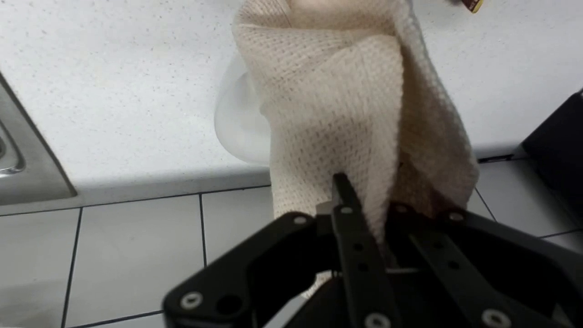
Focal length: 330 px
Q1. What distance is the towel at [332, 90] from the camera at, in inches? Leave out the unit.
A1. 6

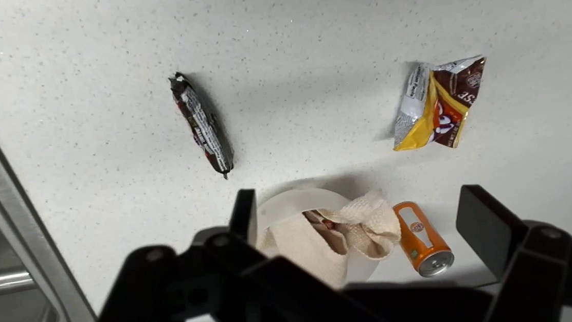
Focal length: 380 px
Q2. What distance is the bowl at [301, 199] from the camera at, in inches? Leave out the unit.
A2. 18

